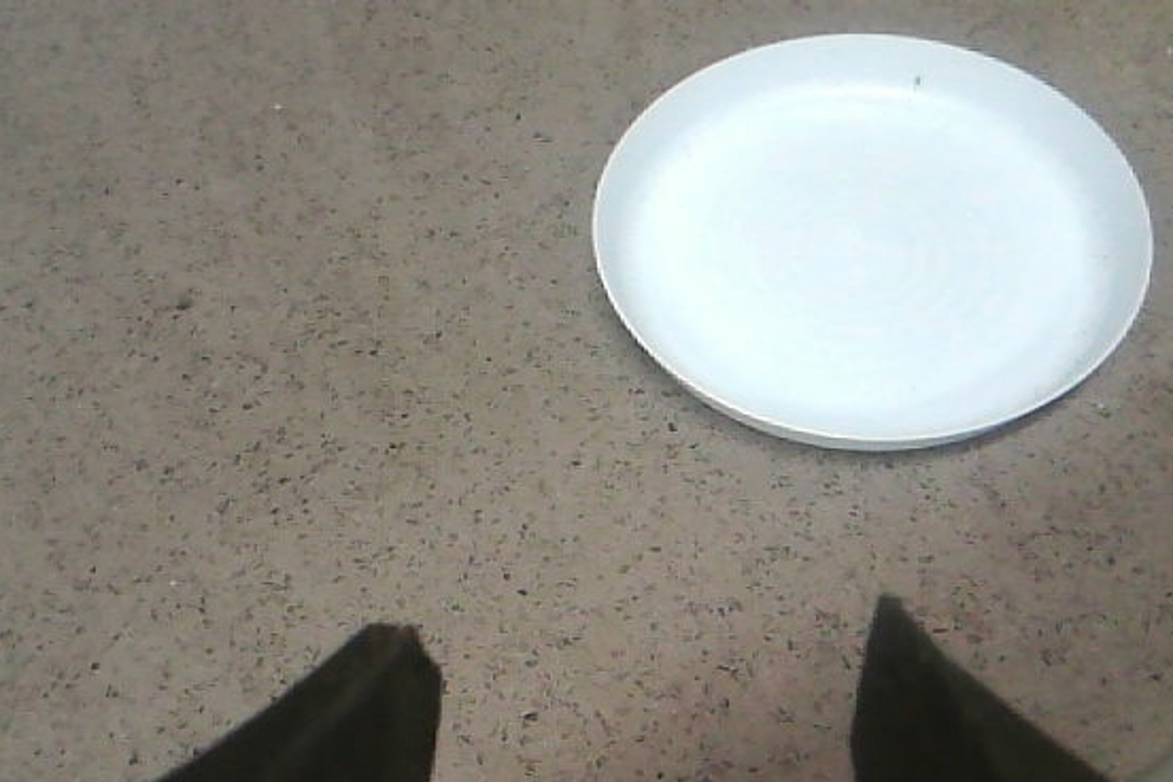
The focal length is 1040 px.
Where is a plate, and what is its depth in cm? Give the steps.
Position in the image: (878, 243)
Endpoints: (593, 242), (1150, 242)
Size in the image = 1150 - 593 = 557 px
True size ~ 18.2 cm
Depth = focal length * true size / size in the image = 1040 * 18.2 / 557 = 34.0 cm
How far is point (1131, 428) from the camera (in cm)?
32.4
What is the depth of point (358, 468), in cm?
33.3
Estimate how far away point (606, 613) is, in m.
0.301
